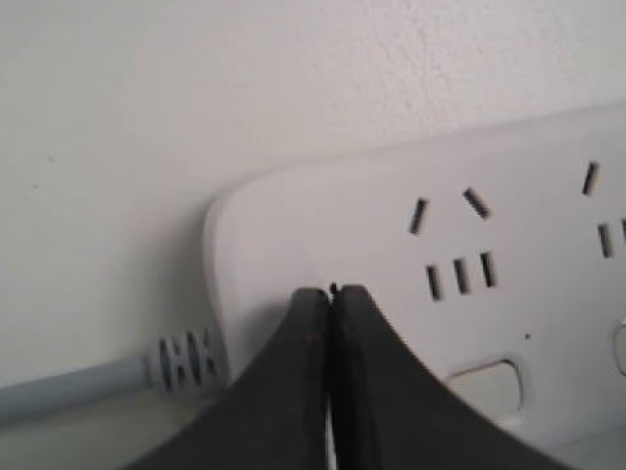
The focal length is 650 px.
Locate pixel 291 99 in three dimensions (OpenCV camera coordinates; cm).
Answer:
(-0.5, -3.2, 15.4)

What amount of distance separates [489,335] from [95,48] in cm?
10.6

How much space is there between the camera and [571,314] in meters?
0.143

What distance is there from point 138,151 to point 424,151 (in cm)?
6.4

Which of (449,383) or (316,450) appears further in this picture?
(449,383)

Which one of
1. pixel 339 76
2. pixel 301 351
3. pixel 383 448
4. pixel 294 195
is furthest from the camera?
pixel 339 76

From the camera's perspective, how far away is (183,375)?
0.447 ft

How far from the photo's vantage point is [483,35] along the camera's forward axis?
165 millimetres

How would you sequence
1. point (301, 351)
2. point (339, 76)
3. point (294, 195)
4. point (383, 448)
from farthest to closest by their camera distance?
point (339, 76) → point (294, 195) → point (301, 351) → point (383, 448)

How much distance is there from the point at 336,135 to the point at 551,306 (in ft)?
0.203

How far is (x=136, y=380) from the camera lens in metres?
0.136

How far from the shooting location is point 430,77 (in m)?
0.162

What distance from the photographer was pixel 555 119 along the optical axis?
0.145 metres

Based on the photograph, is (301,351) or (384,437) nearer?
(384,437)

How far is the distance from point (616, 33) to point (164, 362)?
14.4 centimetres

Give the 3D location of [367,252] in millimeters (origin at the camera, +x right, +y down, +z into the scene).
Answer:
(11, 3, 132)

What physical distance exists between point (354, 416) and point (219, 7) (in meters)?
0.106

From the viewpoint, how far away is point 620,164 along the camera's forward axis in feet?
0.479

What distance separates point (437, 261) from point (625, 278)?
4.5 centimetres

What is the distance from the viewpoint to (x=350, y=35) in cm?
15.7

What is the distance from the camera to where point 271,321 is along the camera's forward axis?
5.01 inches

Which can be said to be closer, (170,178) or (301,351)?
(301,351)

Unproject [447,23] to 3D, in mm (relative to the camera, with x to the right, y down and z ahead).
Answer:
(34, -54, 163)
